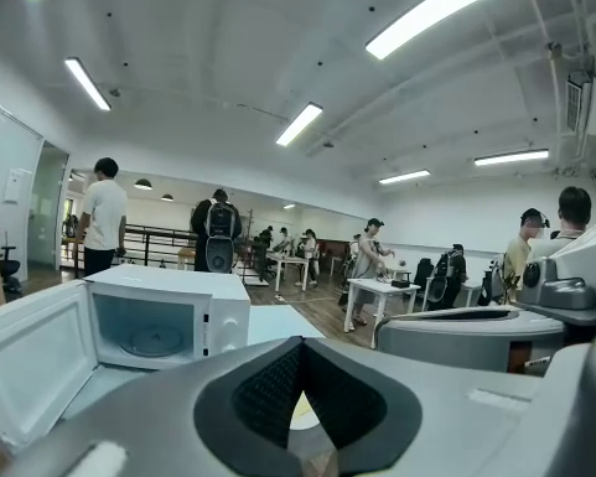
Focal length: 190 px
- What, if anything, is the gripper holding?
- Nothing that can be clearly seen.
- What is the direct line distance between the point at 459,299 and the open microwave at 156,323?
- roughly 4.68 meters
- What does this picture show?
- A wide-angle view from a gripper shows a large room with people standing around white tables, and a white microwave with its door open in the foreground.
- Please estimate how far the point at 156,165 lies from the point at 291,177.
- roughly 3.01 meters
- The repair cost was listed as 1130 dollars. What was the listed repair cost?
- The listed repair cost was 1130 dollars.
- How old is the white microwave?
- Can't tell from the photo.
